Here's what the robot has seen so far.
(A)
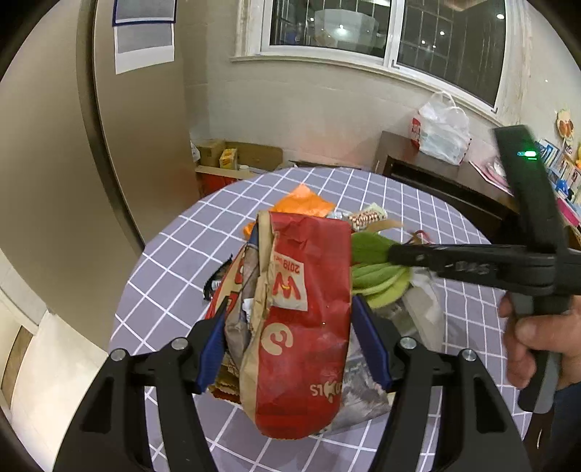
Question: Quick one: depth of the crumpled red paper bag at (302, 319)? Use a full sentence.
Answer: The depth of the crumpled red paper bag at (302, 319) is 10.1 cm.

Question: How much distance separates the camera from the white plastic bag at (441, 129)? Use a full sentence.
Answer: Along the camera's viewing axis, the white plastic bag at (441, 129) is 67.0 cm out.

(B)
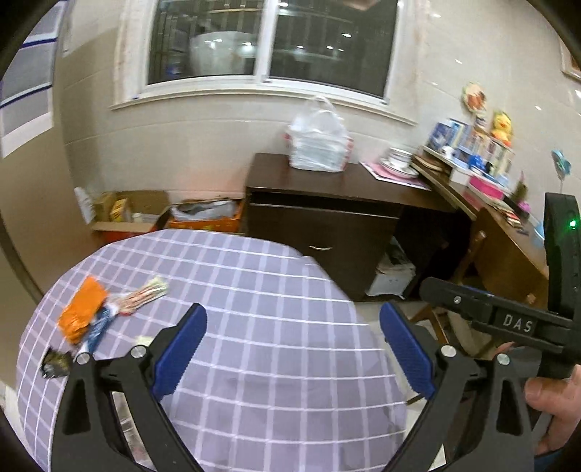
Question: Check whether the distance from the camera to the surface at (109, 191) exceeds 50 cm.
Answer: yes

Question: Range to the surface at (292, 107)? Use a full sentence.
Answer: The surface at (292, 107) has a depth from the camera of 89.0 cm.

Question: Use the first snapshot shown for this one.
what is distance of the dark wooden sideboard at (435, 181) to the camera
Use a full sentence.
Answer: From the lens, the dark wooden sideboard at (435, 181) is about 66.0 cm away.

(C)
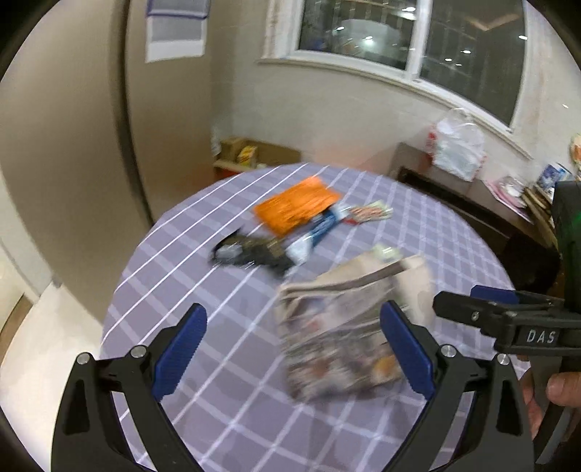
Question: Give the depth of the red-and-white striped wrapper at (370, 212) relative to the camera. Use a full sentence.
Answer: From where the picture was taken, the red-and-white striped wrapper at (370, 212) is about 29.9 cm away.

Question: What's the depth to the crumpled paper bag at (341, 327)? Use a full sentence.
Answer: The distance between the camera and the crumpled paper bag at (341, 327) comes out to 16.5 cm.

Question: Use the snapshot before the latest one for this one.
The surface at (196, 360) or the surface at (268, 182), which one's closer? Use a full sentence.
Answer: In the comparison between the surface at (268, 182) and the surface at (196, 360), the closer to the camera is the surface at (196, 360).

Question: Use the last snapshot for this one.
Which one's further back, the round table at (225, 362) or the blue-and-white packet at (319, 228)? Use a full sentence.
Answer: Of the round table at (225, 362) and the blue-and-white packet at (319, 228), the camera is farther from the blue-and-white packet.

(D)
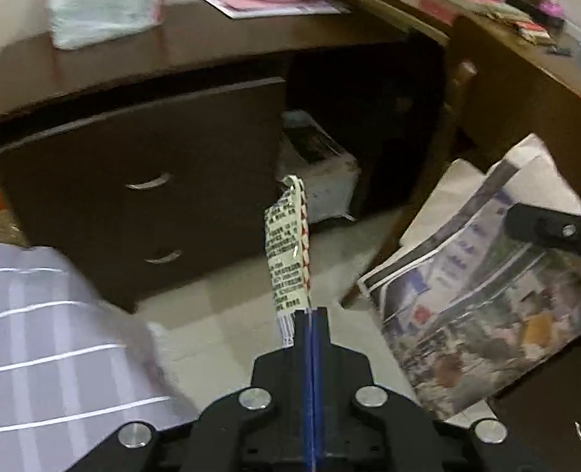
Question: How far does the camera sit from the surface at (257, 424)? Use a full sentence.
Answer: The surface at (257, 424) is at a depth of 7.4 cm.

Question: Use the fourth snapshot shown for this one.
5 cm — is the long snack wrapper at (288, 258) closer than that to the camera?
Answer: no

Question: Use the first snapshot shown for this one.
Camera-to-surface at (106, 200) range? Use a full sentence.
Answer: The depth of the surface at (106, 200) is 53.0 cm.

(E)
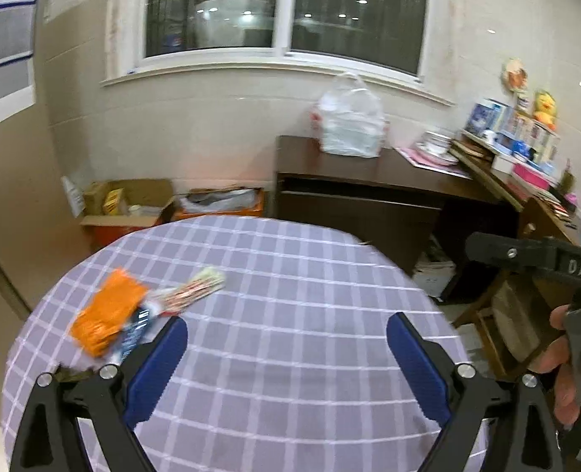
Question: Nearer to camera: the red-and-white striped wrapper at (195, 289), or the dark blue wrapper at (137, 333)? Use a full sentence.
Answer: Looking at the red-and-white striped wrapper at (195, 289) and the dark blue wrapper at (137, 333), what sits nearer the lens is the dark blue wrapper.

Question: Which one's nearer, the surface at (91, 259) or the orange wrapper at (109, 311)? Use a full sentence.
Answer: Of the surface at (91, 259) and the orange wrapper at (109, 311), the one in front from the camera's view is the orange wrapper at (109, 311).

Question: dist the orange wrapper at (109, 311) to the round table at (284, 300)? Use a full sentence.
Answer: The distance of the orange wrapper at (109, 311) from the round table at (284, 300) is about 19.6 cm.

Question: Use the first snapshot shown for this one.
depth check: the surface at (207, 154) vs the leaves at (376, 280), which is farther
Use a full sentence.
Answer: Of the surface at (207, 154) and the leaves at (376, 280), the one with the larger depth is the surface at (207, 154).

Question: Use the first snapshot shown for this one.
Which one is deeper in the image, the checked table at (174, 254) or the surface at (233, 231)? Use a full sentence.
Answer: Of the surface at (233, 231) and the checked table at (174, 254), the more distant from the viewpoint is the surface at (233, 231).

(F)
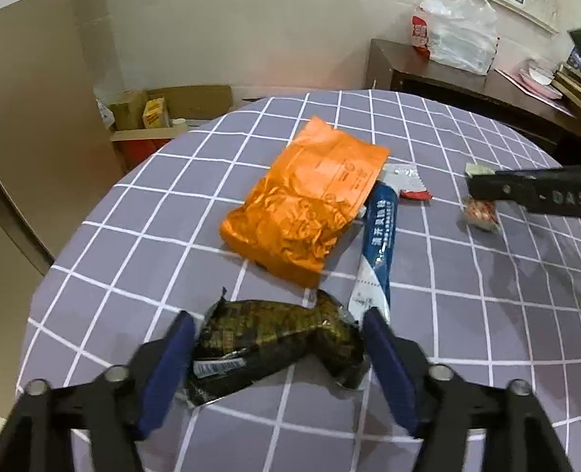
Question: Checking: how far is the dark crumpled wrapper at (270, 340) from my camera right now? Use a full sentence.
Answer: The distance between the lens and the dark crumpled wrapper at (270, 340) is 10.4 cm.

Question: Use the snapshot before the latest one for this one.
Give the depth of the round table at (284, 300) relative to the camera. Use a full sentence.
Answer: The camera depth at the round table at (284, 300) is 28.6 cm.

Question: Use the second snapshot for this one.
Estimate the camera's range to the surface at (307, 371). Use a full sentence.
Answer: The distance from the camera to the surface at (307, 371) is 21.8 cm.

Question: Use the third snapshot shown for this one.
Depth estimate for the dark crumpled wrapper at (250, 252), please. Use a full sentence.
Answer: The dark crumpled wrapper at (250, 252) is at a depth of 21.5 cm.

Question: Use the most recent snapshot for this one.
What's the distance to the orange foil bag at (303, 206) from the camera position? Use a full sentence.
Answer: The camera sees the orange foil bag at (303, 206) at a depth of 14.3 cm.

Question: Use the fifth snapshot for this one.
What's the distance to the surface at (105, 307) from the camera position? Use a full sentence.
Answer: The distance between the lens and the surface at (105, 307) is 21.6 cm.

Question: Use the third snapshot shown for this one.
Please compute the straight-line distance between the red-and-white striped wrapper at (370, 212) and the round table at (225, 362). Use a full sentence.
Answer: The segment joining the red-and-white striped wrapper at (370, 212) and the round table at (225, 362) has a length of 25.8 cm.

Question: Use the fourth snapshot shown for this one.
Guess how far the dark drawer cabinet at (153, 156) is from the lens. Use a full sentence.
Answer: Measured from the camera, the dark drawer cabinet at (153, 156) is 65.8 cm away.

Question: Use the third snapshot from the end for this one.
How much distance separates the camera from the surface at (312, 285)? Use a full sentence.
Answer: From the lens, the surface at (312, 285) is about 107.7 cm away.

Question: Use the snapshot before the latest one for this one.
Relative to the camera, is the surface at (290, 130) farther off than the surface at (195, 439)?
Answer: yes

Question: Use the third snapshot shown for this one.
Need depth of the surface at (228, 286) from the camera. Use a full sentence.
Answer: The estimated depth of the surface at (228, 286) from the camera is 20.1 cm.

